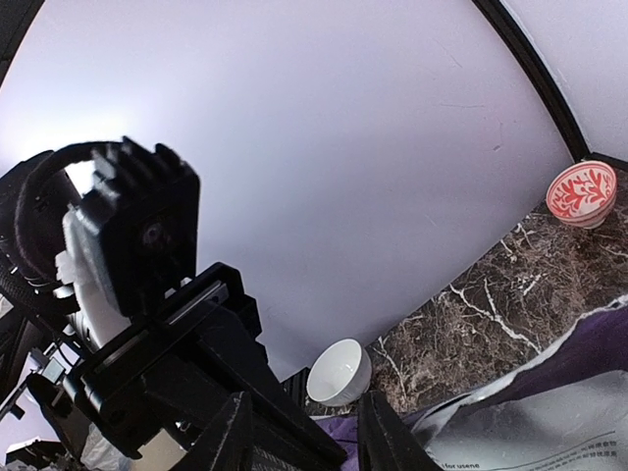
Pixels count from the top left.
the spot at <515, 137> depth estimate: 0.50 m.
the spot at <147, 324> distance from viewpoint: 0.13 m.
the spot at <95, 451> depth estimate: 0.52 m.
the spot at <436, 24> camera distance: 0.44 m.
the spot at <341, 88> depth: 0.48 m.
